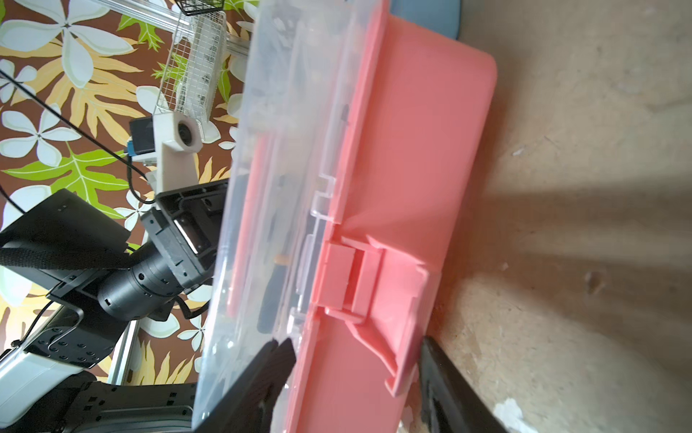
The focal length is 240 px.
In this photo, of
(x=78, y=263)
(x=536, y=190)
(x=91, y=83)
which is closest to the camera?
(x=536, y=190)

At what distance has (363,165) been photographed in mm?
95

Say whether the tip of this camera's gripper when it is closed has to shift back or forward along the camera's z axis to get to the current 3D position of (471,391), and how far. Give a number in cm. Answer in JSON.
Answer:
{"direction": "back", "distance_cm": 2.7}

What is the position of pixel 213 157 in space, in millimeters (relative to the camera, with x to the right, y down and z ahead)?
(-381, -158, 713)

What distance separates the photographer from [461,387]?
0.069m

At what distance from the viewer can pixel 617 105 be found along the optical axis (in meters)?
0.098

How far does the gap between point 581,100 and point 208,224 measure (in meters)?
0.229

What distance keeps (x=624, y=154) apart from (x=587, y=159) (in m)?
0.011

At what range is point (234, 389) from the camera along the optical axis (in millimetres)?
68

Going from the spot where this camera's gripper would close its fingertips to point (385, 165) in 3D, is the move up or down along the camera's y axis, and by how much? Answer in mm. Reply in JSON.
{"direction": "up", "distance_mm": 69}

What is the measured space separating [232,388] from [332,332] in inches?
1.80

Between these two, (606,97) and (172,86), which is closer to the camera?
(606,97)

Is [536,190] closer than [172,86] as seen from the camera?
Yes

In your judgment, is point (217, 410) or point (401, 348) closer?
point (217, 410)

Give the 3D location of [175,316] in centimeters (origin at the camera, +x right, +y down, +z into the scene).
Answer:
(-45.8, 25.7, 66.4)

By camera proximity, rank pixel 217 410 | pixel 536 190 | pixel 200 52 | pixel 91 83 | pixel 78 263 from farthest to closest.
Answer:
pixel 91 83 > pixel 200 52 > pixel 78 263 > pixel 536 190 > pixel 217 410

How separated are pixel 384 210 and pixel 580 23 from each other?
0.424 feet

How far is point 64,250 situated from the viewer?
0.192 meters

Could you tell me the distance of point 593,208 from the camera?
0.328ft

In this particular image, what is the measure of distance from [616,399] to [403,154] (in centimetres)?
11.0

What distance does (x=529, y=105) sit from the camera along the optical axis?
0.436ft

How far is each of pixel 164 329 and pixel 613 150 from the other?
0.868 metres

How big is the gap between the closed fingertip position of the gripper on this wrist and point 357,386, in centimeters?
2.8

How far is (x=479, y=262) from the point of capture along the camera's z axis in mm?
148

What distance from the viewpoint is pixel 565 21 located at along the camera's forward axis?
0.123m

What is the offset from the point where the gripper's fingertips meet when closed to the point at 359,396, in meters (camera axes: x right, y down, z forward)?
(0.007, 0.027, 0.017)

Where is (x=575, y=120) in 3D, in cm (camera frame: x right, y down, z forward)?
(10.7, -4.1, 11.1)
